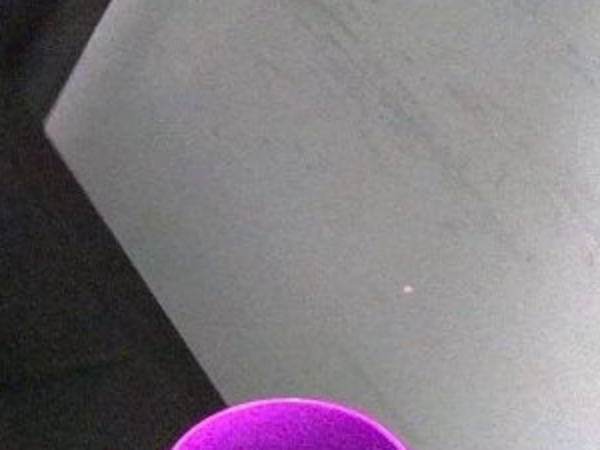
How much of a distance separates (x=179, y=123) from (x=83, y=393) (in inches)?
20.15

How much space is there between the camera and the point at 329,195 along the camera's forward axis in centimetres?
77.1

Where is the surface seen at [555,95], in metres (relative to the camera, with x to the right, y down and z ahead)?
(0.211, -0.108, 0.674)

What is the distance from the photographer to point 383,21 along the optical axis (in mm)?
751

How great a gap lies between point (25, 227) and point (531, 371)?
43.5 centimetres

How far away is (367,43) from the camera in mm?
758

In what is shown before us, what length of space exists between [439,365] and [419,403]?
1.58 inches

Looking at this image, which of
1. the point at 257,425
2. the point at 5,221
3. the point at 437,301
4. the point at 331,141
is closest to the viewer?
the point at 257,425

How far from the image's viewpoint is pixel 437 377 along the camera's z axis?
2.340ft

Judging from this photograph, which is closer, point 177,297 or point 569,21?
point 569,21

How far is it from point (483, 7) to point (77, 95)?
0.494 m

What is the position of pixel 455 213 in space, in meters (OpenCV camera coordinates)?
(0.136, -0.010, 0.711)

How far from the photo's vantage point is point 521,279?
68.2 centimetres

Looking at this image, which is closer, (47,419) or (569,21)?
(47,419)

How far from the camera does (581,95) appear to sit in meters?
0.665

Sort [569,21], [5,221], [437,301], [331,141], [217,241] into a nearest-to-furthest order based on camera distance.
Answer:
1. [5,221]
2. [569,21]
3. [437,301]
4. [331,141]
5. [217,241]

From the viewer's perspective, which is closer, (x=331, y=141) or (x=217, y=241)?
(x=331, y=141)

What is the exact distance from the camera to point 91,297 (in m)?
0.452

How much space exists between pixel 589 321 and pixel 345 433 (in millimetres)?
542

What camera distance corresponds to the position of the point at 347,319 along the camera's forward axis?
757 mm

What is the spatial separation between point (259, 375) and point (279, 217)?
0.163 metres

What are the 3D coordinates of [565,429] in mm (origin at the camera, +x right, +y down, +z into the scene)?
(216, 168, 662)

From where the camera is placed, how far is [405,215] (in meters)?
0.733
